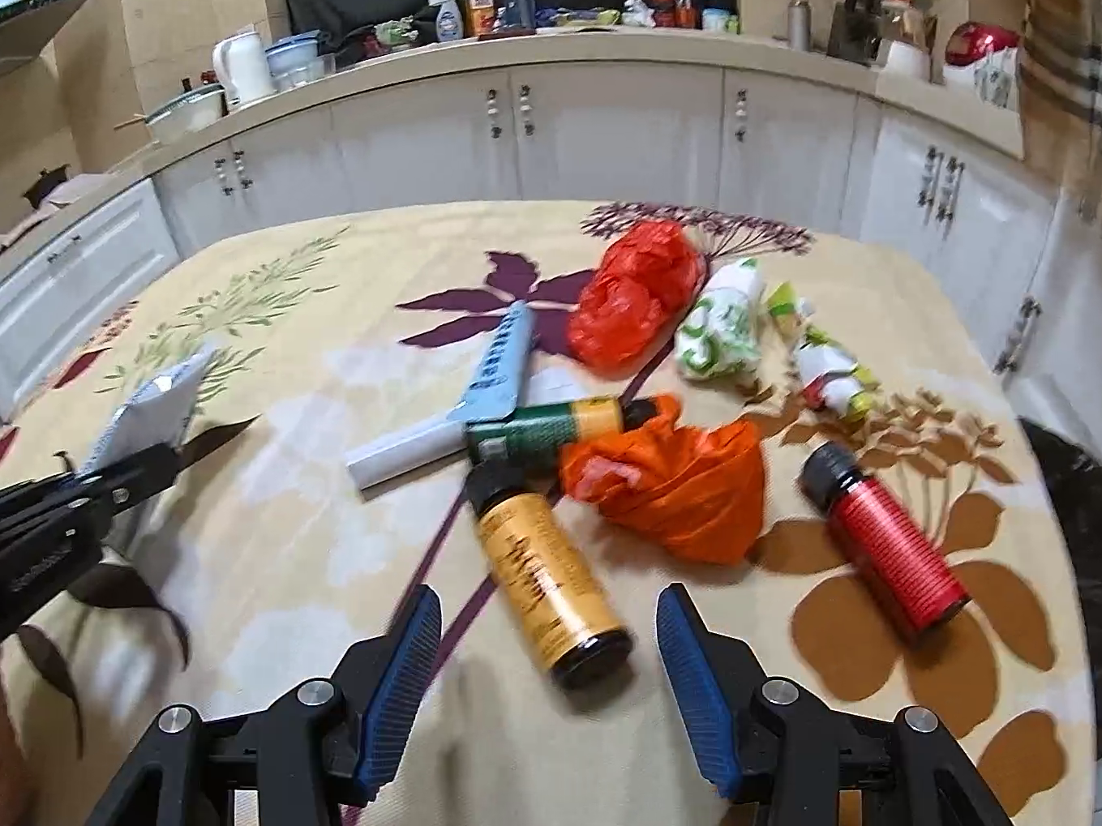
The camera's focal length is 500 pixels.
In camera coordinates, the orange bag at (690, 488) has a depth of 5.1 inches.
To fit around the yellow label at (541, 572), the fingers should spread 0.9 inches.
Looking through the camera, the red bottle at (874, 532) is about 5.0 inches away.
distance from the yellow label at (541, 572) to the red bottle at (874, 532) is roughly 3.9 inches
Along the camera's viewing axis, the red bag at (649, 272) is 8.1 inches out.
